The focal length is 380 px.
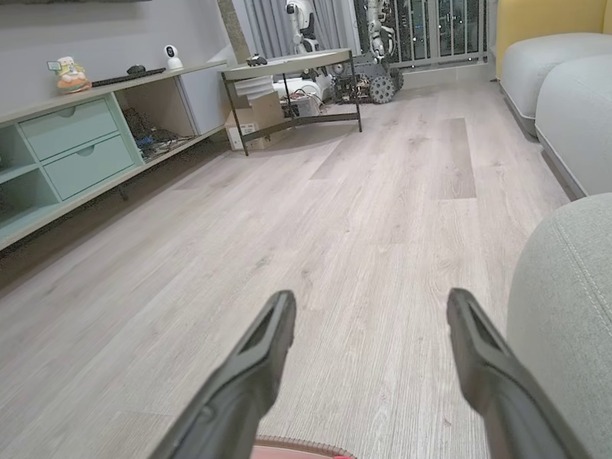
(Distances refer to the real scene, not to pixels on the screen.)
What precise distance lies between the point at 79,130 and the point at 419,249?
55.42 inches

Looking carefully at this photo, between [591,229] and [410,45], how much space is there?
151.02 inches

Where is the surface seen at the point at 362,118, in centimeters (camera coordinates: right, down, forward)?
(42.0, -81.2, 278.2)

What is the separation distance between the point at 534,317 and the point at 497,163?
4.324 feet

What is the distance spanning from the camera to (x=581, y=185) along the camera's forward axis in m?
0.93

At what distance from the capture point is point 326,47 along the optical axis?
3.69 m

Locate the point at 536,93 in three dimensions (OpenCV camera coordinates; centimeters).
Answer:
(100.4, -60.0, 154.2)

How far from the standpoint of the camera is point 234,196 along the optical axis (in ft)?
6.00

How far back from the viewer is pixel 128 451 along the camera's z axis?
0.72 m

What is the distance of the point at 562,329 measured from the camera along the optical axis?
1.030ft

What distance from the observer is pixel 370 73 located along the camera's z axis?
316.7 centimetres

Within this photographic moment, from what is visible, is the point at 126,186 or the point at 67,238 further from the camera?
the point at 126,186

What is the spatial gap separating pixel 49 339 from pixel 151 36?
2055mm

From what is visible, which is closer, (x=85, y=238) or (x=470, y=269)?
(x=470, y=269)

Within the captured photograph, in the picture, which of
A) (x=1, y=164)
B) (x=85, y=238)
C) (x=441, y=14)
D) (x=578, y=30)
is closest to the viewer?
(x=1, y=164)

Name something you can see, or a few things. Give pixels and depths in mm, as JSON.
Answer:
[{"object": "dark-legged side table", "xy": [300, 62], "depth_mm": 2202}, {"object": "pale green low cabinet", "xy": [34, 156], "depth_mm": 1493}, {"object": "basket", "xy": [308, 447], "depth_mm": 462}]

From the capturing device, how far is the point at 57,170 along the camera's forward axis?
1572 mm

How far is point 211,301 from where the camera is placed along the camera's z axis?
108.9cm
